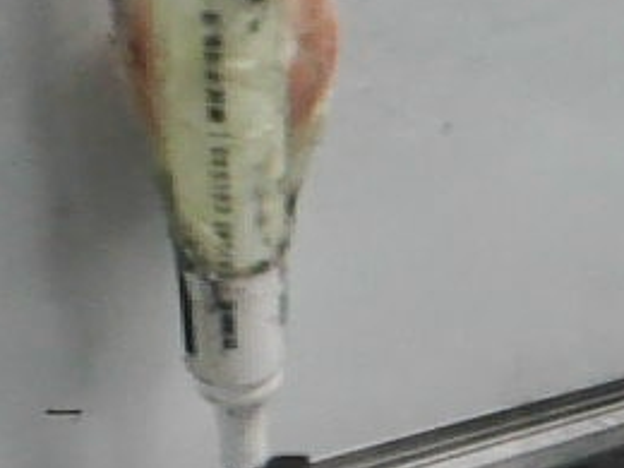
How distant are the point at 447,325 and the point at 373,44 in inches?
2.57

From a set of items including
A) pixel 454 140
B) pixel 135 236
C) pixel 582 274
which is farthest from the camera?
pixel 582 274

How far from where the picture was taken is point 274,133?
0.150m

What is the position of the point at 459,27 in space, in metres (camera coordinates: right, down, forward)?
(0.024, -0.033, 0.188)

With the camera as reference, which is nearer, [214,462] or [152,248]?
[152,248]

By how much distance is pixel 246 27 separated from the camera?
0.140 meters

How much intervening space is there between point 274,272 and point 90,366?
0.041m

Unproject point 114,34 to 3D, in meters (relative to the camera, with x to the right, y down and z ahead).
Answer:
(-0.025, -0.026, 0.158)

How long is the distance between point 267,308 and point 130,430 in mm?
47

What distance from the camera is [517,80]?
200 mm

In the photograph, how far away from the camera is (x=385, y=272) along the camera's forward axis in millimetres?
209

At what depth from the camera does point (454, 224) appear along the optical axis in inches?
8.30

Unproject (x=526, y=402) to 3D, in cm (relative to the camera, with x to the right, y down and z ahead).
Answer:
(4.6, 3.6, 25.0)

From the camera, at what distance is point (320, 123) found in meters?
0.179

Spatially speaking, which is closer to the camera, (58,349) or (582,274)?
(58,349)

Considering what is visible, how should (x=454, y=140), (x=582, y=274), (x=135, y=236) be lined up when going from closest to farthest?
(x=135, y=236), (x=454, y=140), (x=582, y=274)

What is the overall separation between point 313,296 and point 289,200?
0.045 metres

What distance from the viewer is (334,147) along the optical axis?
0.189m

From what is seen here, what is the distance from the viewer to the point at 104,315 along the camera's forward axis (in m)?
0.185

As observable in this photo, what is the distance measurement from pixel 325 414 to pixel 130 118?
0.253 ft

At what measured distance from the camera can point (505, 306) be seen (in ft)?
0.754
